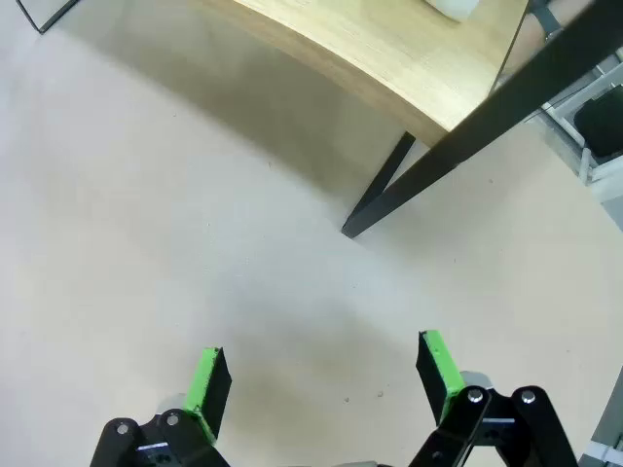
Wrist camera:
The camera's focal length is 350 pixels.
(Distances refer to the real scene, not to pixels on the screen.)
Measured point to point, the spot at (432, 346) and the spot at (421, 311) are 14.7 cm apart.
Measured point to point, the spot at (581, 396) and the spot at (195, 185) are 43.4 cm apart.
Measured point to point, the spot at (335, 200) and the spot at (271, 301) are 8.9 cm apart.
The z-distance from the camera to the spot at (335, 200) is 26.6 cm.
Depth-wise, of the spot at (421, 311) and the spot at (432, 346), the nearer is the spot at (432, 346).
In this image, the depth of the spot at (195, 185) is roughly 25.5 cm.
